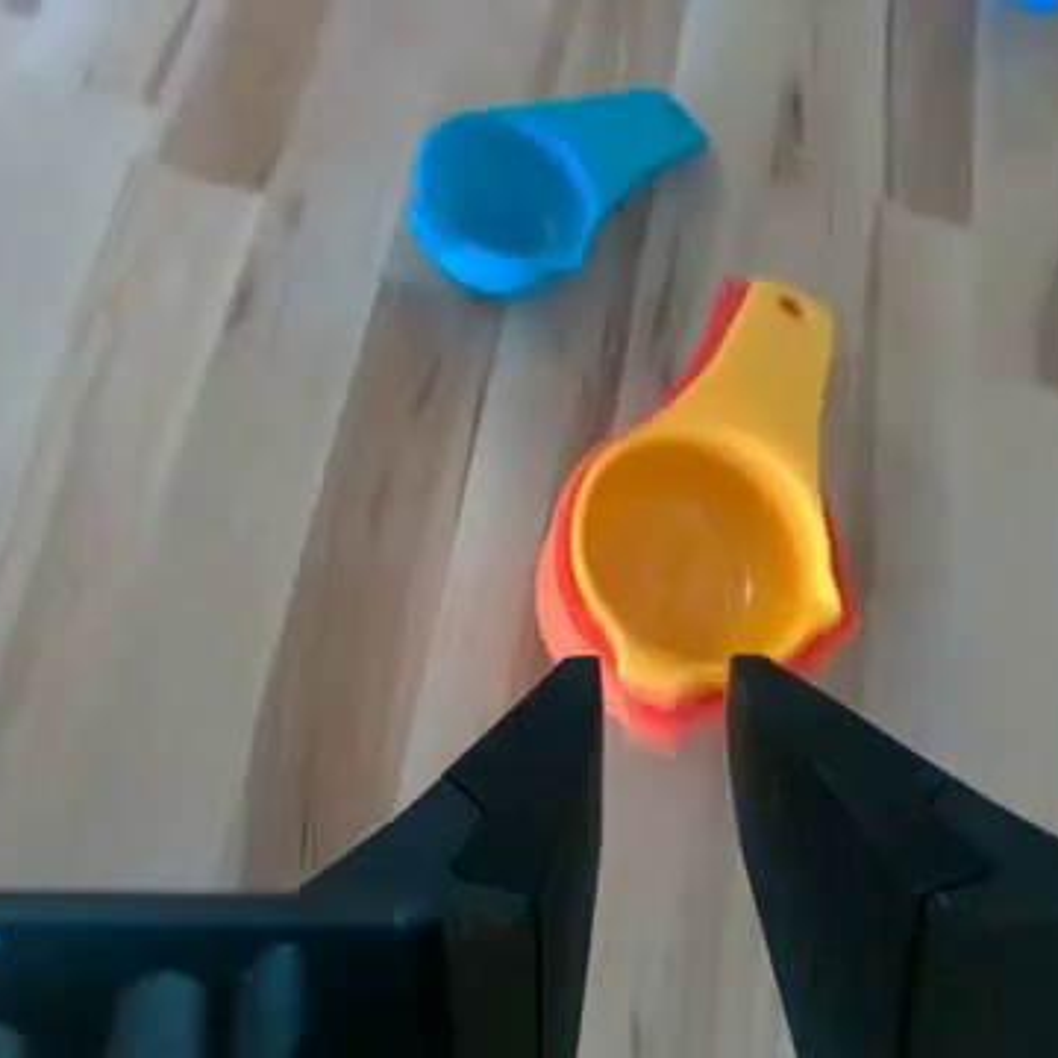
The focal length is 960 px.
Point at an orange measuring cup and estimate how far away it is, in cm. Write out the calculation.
Position in the image: (689, 568)
Opposite edges: (624, 435), (850, 618)
Size in pixels = √((850 − 624)² + (618 − 435)²) = 291 px
Actual size ≈ 8.0 cm
Depth = focal length × actual size ÷ size in pixels = 960 × 8.0 ÷ 291 = 26.4 cm
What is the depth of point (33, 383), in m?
0.289
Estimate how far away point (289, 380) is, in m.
0.308
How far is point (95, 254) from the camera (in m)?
0.305
